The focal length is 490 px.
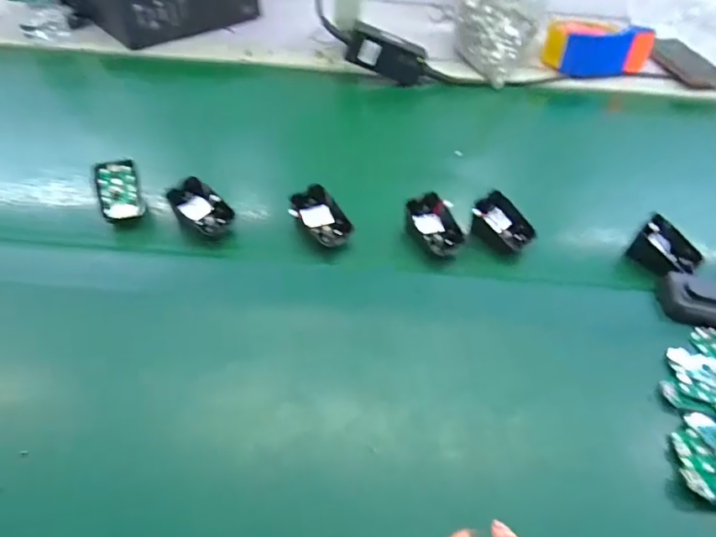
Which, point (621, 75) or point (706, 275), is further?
point (621, 75)

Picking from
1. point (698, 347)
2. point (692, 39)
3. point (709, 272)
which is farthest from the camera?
point (692, 39)

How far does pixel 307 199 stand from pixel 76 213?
24.5 cm

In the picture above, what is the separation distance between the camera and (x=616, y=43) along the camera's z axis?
2.476ft

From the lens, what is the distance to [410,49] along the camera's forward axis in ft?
2.299

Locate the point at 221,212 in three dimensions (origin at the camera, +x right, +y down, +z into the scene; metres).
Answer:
(-0.144, -0.059, 0.520)

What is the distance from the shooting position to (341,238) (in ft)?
1.655

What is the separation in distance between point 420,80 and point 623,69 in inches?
12.65

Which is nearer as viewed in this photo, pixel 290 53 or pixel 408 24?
pixel 290 53

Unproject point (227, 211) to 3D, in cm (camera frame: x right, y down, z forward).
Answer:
(-13.7, -6.0, 52.1)

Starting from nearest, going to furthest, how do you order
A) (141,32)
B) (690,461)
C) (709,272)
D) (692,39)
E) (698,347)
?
(690,461) < (698,347) < (709,272) < (141,32) < (692,39)

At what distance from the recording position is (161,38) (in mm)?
765

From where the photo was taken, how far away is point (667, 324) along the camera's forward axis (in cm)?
47.0

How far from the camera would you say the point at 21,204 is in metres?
0.543

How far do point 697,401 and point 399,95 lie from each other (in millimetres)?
570

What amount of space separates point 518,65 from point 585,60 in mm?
113

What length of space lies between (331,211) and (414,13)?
580 mm

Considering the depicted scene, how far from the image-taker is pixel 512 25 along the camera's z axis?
74.5 centimetres

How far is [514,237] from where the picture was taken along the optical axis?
0.525 meters

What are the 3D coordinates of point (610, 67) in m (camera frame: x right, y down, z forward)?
(0.398, -0.317, 0.779)

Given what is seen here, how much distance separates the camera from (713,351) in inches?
17.68

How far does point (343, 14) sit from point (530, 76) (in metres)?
0.305

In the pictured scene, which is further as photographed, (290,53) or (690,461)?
(290,53)
